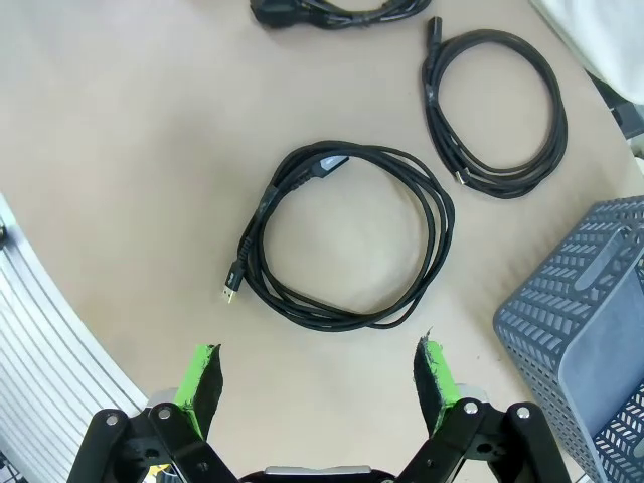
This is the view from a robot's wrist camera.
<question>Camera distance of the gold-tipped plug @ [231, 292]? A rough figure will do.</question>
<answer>12 inches or so.</answer>
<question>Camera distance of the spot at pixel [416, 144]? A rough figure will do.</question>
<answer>12 inches or so.</answer>
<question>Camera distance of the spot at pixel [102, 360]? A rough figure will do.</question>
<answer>18 inches or so.</answer>
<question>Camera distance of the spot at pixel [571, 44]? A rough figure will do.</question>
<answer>12 inches or so.</answer>
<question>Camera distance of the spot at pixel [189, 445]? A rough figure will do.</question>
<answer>3 inches or so.</answer>
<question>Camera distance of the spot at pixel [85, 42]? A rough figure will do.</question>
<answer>11 inches or so.</answer>
